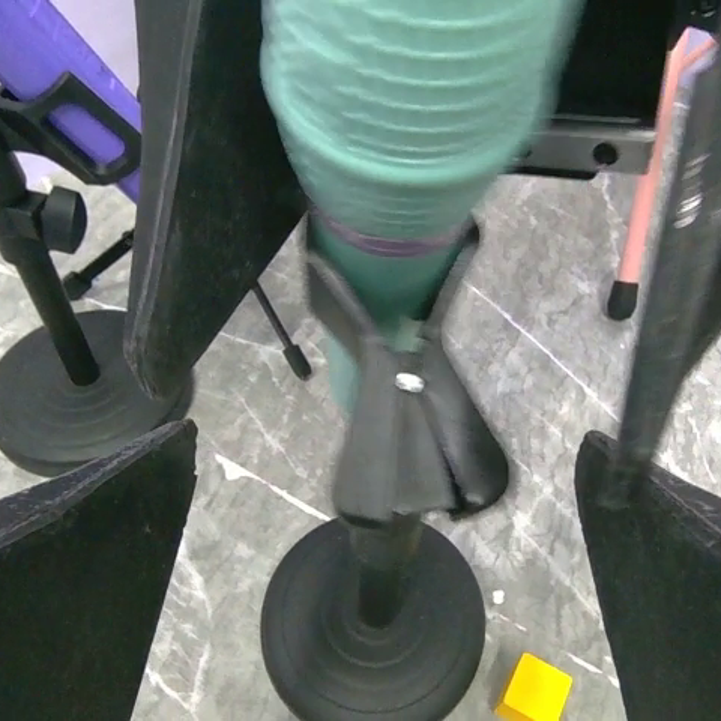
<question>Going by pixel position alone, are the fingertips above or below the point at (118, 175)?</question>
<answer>In the picture, the fingertips are below the point at (118, 175).</answer>
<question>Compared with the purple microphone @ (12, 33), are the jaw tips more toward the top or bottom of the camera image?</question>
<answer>The jaw tips are closer to the bottom edge than the purple microphone @ (12, 33).</answer>
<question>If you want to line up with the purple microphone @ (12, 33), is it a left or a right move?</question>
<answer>From what I can see, left.</answer>
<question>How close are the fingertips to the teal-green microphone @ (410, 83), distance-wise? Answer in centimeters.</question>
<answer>approx 8.2 centimeters</answer>
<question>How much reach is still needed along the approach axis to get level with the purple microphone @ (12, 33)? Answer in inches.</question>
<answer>About 5.8 inches, forward only.</answer>
